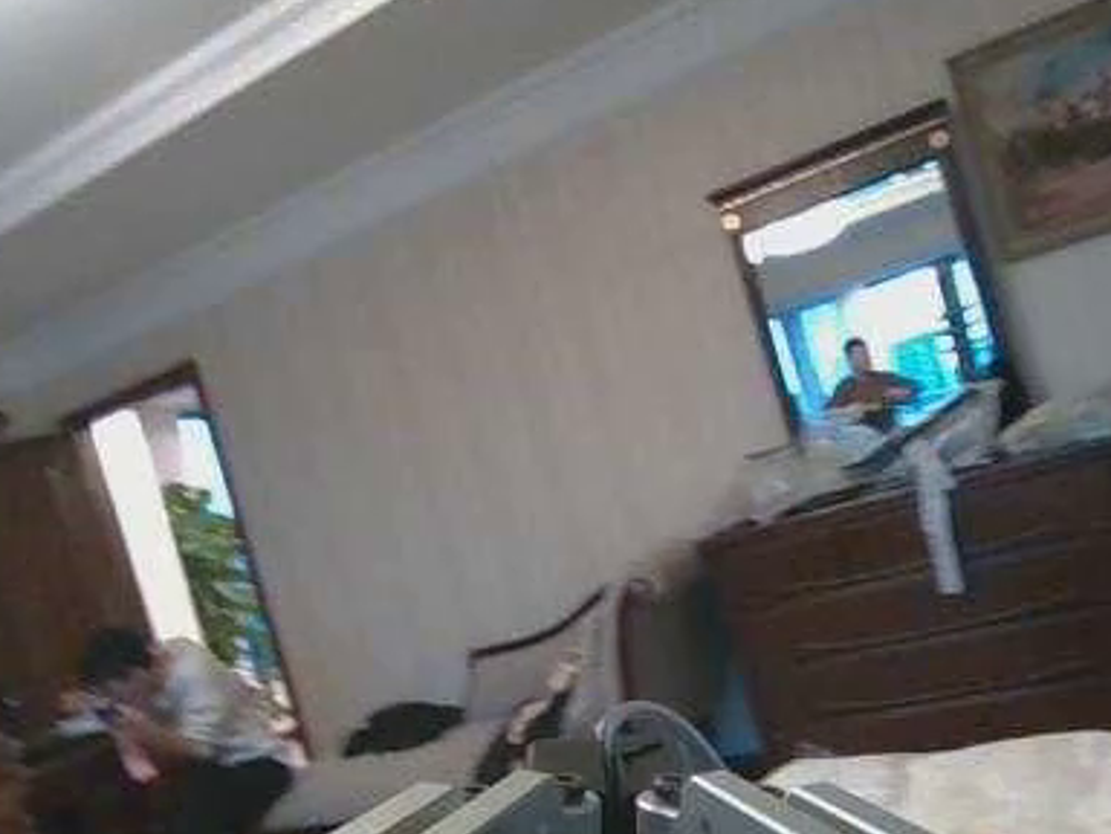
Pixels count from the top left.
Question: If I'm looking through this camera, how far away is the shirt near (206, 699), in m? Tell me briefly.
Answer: From where the picture was taken, the shirt near (206, 699) is about 3.843 m away.

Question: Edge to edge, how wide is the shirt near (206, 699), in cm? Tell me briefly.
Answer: The span of the shirt near (206, 699) from edge to edge is 29.4 cm.

